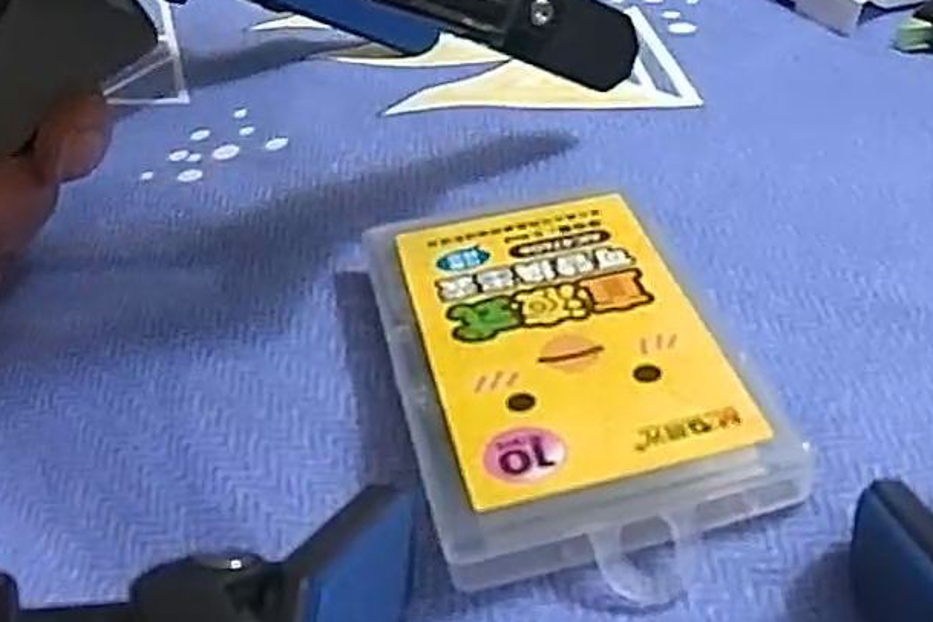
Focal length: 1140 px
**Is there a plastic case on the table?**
Yes, a translucent plastic case is lying on the table.

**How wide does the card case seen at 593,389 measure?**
Approximately 2.0in.

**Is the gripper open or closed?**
The gripper is open, with its jaws spread wide apart.

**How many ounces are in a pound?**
There are 16 ounces in a pound.

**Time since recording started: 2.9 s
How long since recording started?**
2.9 seconds

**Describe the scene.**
A translucent plastic case with a yellow cartoon-face card lies on a blue patterned cloth. Blue and black gripper jaws show at the bottom corners. At the top, a hand is beside another blue and black device that casts a shadow on the cloth.

